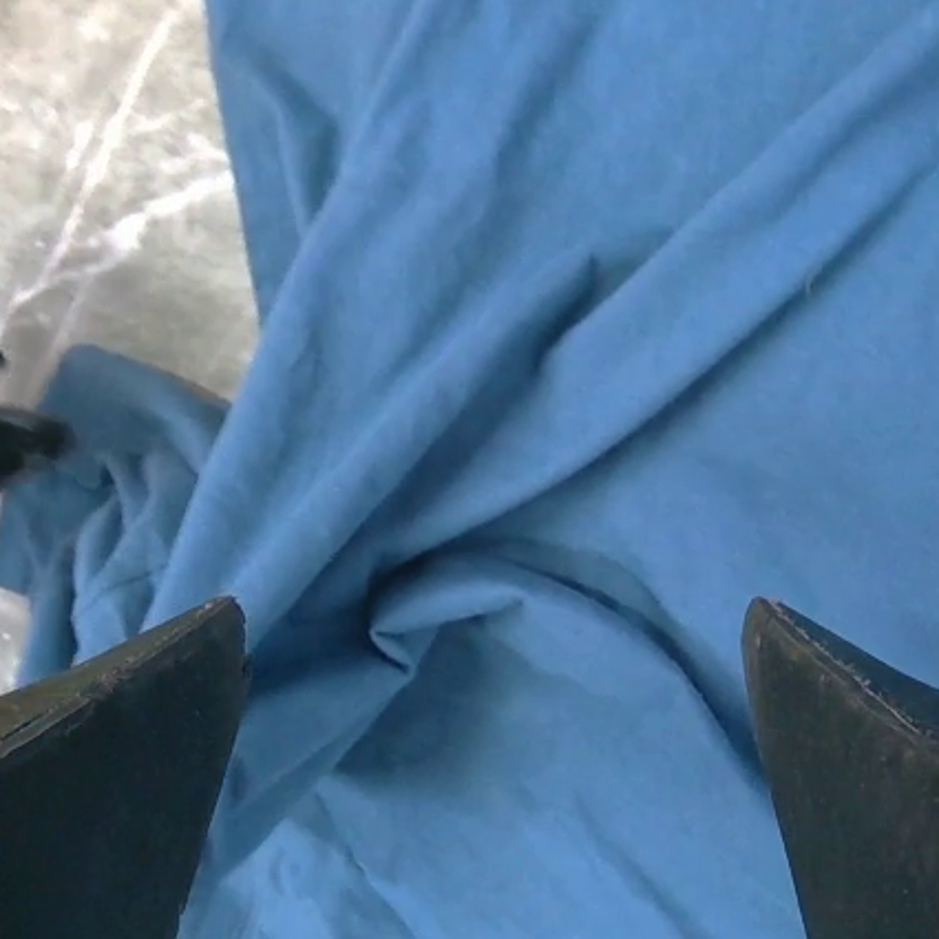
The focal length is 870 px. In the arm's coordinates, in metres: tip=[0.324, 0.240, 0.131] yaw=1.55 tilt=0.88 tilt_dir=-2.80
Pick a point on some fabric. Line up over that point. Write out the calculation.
Fabric: at (686, 303)
Where the gripper would land: (664, 554)
Error right in the picture ~ 0.007 m
Error up in the picture ~ 0.071 m
Picture right, in the arm's axes = (cos(yaw), sin(yaw)) = (cos(1.55), sin(1.55)) = (0.021, 1.000)
Picture up, in the arm's axes = (-sin(yaw), cos(yaw)) = (-1.000, 0.021)
Move = error right * picture right + error up * picture up = 0.007 * (0.021, 1.000) + 0.071 * (-1.000, 0.021) = (-0.071, 0.008) m
Goal = tip + move = (0.324, 0.240) + (-0.071, 0.008) = (0.253, 0.248) m
Distance to move = sqrt((-0.071)**2 + 0.008**2) = 0.071 m
Lined up before the move (within 0.02 m)? 0.071 >= 0.02, so no
